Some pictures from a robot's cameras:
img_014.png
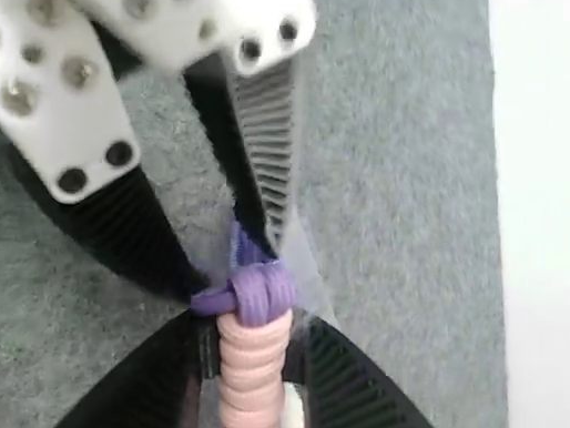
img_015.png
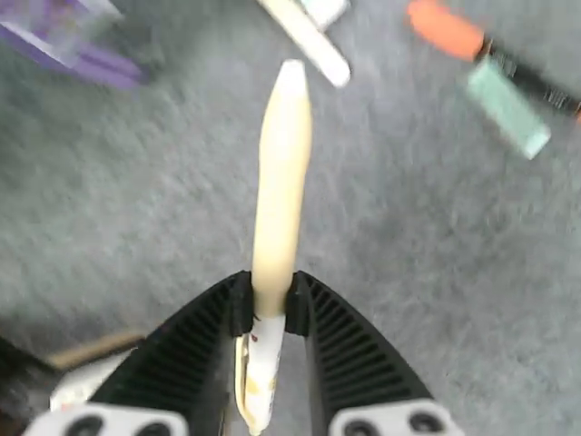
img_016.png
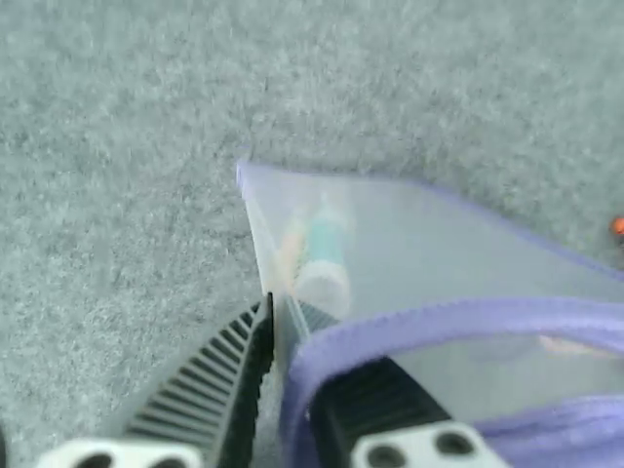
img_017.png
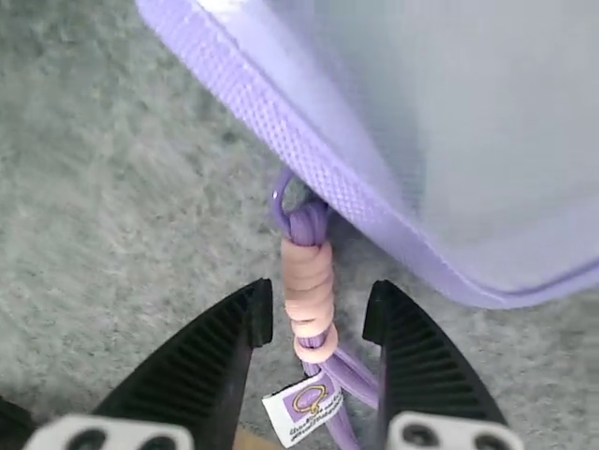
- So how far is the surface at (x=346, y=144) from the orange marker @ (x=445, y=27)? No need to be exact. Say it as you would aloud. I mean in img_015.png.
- Seventy-eight millimetres
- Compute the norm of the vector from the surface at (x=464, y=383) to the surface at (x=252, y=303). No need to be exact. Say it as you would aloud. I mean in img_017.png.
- Fifty-seven millimetres
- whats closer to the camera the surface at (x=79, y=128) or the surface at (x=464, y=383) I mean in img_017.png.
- The surface at (x=464, y=383)
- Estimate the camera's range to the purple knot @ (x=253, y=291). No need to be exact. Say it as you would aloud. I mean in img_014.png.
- Ninety-seven millimetres
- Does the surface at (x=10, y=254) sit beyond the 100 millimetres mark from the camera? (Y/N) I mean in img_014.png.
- Y
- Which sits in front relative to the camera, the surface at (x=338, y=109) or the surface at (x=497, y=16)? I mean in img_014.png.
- The surface at (x=338, y=109)
